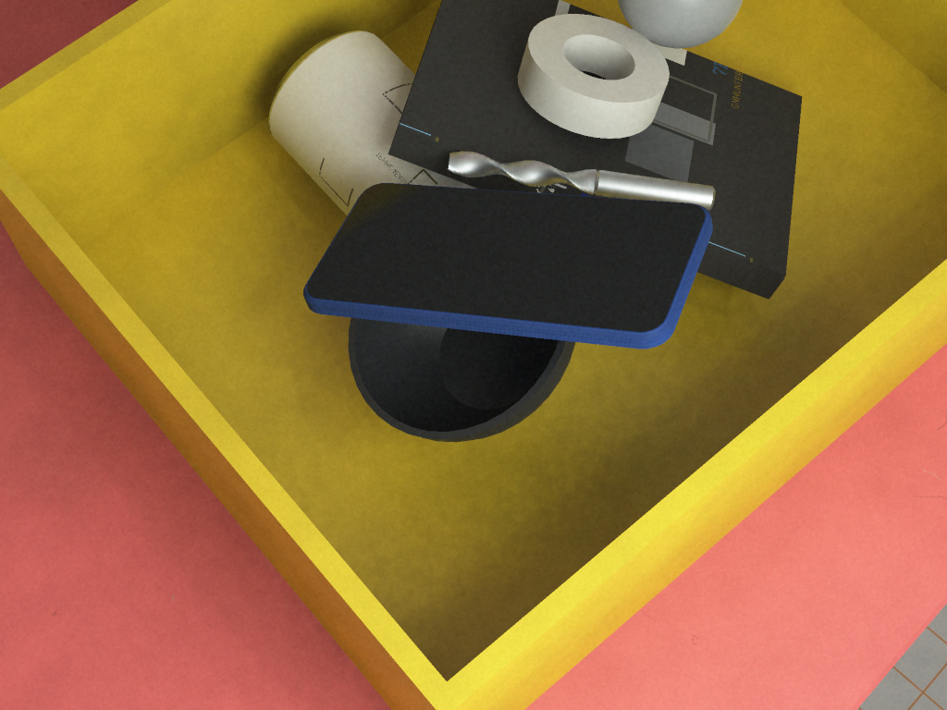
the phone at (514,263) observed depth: 56.9 centimetres.
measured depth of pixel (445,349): 63.9 centimetres.
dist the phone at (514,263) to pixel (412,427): 7.6 centimetres.
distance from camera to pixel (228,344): 68.3 centimetres.
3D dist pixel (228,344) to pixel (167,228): 6.7 centimetres.
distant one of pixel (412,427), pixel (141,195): Pixel (141,195).
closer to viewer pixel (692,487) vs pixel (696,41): Pixel (692,487).
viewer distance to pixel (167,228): 70.7 centimetres.
